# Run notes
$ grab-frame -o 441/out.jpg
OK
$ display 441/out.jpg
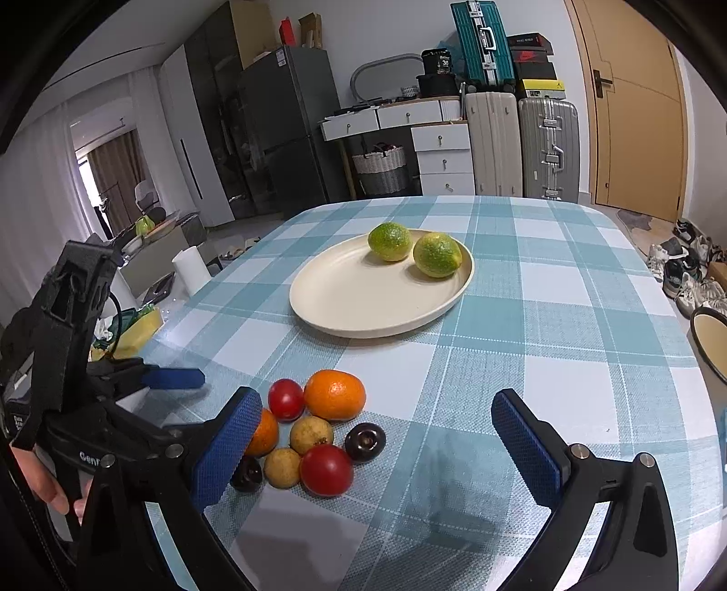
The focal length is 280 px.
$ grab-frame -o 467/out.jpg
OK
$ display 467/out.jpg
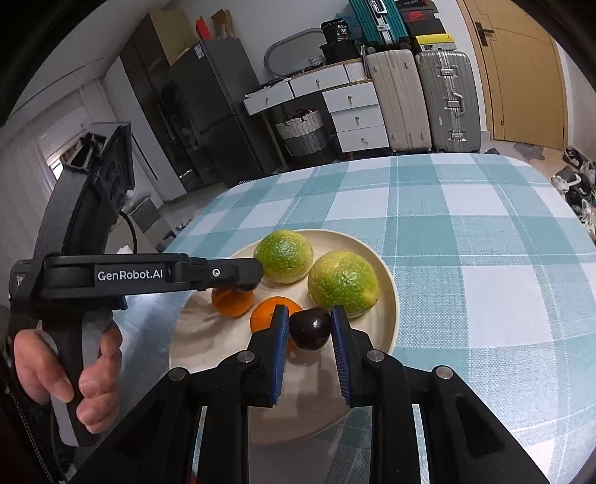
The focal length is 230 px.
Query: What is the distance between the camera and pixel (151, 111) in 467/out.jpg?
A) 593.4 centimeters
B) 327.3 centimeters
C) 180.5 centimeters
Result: C) 180.5 centimeters
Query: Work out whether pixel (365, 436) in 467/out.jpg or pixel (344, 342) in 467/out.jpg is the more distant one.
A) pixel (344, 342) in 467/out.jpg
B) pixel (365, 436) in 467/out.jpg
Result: B) pixel (365, 436) in 467/out.jpg
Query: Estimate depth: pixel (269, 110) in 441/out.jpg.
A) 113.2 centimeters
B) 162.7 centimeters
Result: B) 162.7 centimeters
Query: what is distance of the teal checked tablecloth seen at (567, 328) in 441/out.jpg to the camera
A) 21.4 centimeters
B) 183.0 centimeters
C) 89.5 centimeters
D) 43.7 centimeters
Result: A) 21.4 centimeters
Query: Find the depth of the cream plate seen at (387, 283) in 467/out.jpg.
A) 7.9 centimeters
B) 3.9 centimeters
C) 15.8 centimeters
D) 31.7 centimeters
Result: C) 15.8 centimeters
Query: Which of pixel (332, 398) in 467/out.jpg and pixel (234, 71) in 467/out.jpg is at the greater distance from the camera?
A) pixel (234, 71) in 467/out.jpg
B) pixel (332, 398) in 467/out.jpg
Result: A) pixel (234, 71) in 467/out.jpg
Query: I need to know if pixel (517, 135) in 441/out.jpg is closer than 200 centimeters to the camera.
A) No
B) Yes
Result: B) Yes
